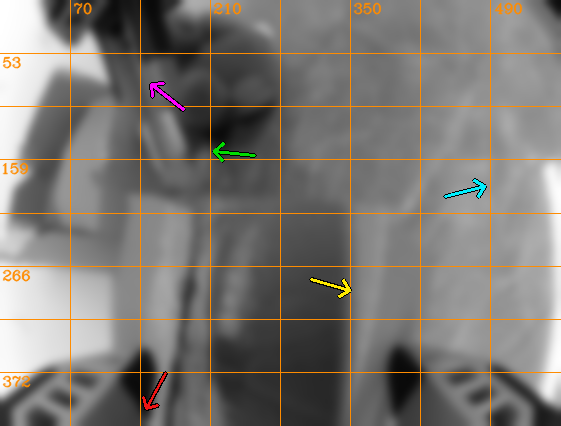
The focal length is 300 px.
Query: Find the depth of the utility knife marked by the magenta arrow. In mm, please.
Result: roughly 89 mm
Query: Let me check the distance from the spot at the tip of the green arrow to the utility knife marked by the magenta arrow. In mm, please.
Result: roughly 229 mm
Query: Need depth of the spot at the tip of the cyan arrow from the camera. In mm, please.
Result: roughly 182 mm
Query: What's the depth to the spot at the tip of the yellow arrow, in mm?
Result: roughly 72 mm
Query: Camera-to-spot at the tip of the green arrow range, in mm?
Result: roughly 316 mm
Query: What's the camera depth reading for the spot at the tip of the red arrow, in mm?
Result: roughly 77 mm
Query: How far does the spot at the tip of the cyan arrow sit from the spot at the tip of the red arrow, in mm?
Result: roughly 249 mm
